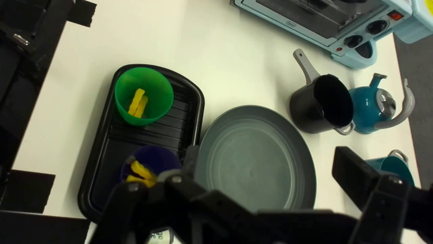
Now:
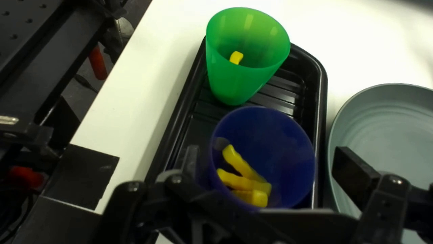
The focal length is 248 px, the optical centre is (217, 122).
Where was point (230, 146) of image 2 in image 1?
[135, 161]
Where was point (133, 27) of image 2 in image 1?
[49, 58]
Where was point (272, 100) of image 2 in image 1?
[167, 118]
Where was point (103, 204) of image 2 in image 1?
[48, 208]
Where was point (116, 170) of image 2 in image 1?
[54, 184]
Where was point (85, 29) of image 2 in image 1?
[4, 68]
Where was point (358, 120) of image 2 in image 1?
[222, 130]
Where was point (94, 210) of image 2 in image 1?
[42, 213]
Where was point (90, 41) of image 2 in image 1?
[11, 79]
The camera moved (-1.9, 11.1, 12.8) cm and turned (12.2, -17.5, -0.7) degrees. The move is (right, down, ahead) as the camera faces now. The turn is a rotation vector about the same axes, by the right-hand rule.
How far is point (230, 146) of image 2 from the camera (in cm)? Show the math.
Match in image 1: (135, 161)
Lens distortion: small
With the camera's turn undone = (135, 161) rotated by (-12.2, 17.5, 0.7) degrees = (211, 214)
Disparity in y = 214 - 146 = 68 px
Pixels from centre = 214 - 122 = 92 px
Depth = (focal length × move down - pixels from centre × move ahead) / disparity = (248 × 11.1 - 92 × 12.8) / 68 = (2752.8 - 1177.6) / 68 = 1575.2 / 68 = 23.2 cm
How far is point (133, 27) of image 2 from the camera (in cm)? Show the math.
Match in image 1: (49, 58)
Lens distortion: small
With the camera's turn undone = (49, 58) rotated by (-12.2, 17.5, 0.7) degrees = (147, 116)
Disparity in y = 116 - 27 = 89 px
Pixels from centre = 116 - 122 = -6 px
Depth = (focal length × move down - pixels from centre × move ahead) / disparity = (248 × 11.1 - (-6) × 12.8) / 89 = (2752.8 - (-76.8)) / 89 = 2829.6 / 89 = 31.8 cm
